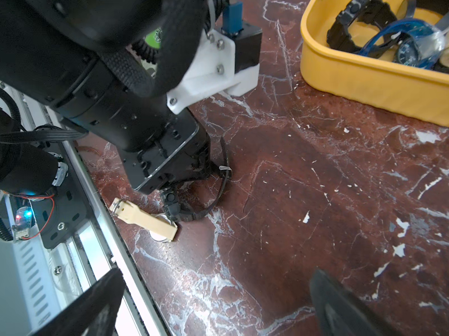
[INFO] fingertips to the black watch at (372,12): Right 20 cm; up 15 cm; forward 25 cm
[INFO] forward end effector travel left to the yellow storage box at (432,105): 13 cm
[INFO] Wrist camera up/down from the tool axis toward the yellow storage box: Up
[INFO] the yellow storage box horizontal offset from tool tip: Right 21 cm
